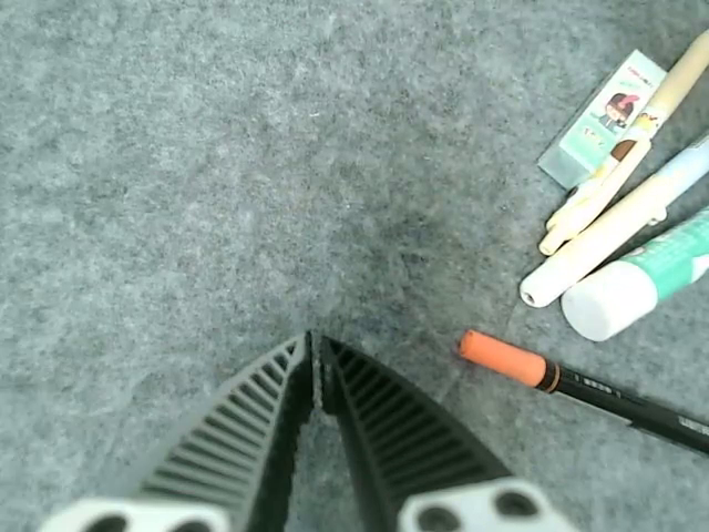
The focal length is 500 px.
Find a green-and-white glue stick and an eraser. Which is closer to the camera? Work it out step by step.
Green-and-white glue stick: pixel (648, 288), depth ≈ 16.1 cm
Eraser: pixel (604, 116), depth ≈ 18.3 cm
Comparison: 16.1 < 18.3
Closer: green-and-white glue stick
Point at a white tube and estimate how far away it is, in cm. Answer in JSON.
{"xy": [587, 255], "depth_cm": 16.8}
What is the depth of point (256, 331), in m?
0.149
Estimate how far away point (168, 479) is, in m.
0.079
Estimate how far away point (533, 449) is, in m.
0.159
